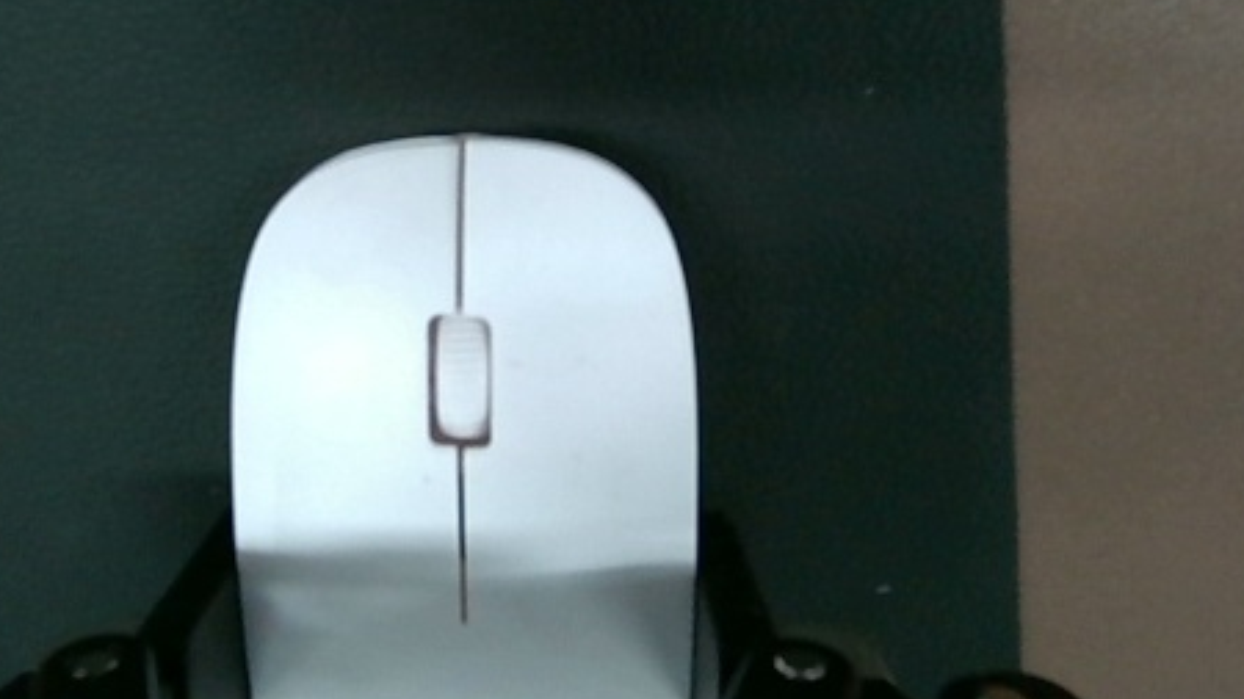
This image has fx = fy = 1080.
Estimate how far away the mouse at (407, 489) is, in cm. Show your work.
True span ≈ 5.6 cm
Edge pixels: (233, 489), (698, 489)
Apparent span = 698 − 233 = 465 px
Depth = focal length × true span / apparent span = 1080 × 5.6 / 465 = 13.0 cm
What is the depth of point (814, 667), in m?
0.113
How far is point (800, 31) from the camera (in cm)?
14.0
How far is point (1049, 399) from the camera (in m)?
0.152
